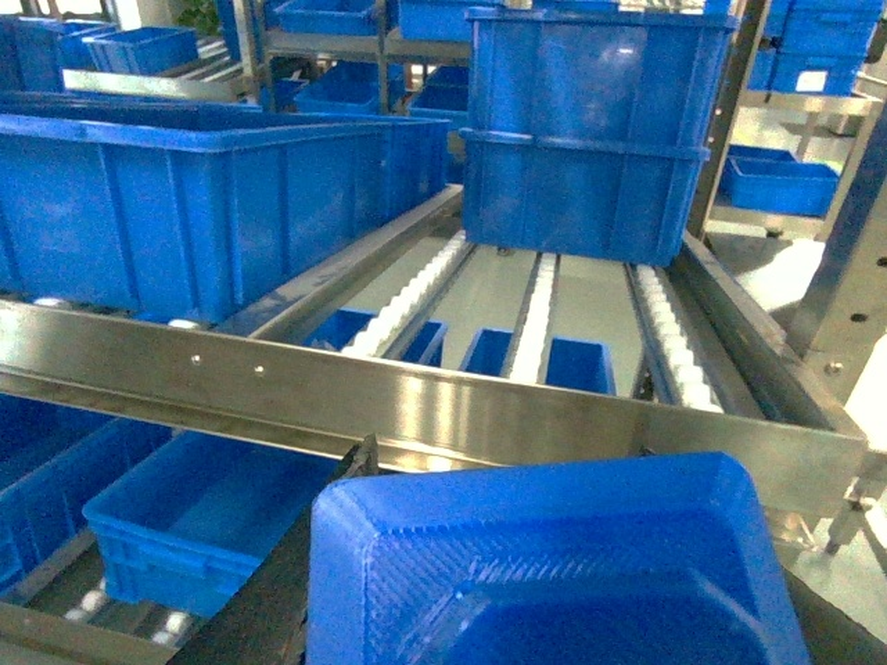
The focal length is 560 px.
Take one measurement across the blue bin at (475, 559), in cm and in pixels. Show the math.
Actual size ≈ 5.7 cm
Edges: (311, 559), (775, 559)
Size in the image = 775 - 311 = 464 px
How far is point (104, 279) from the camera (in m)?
0.520
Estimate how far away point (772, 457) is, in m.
0.388
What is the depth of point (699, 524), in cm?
6.4
